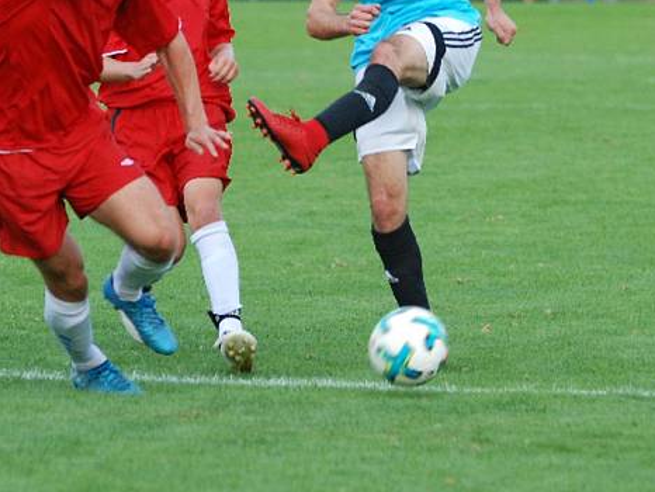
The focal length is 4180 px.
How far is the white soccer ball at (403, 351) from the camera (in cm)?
1298.4
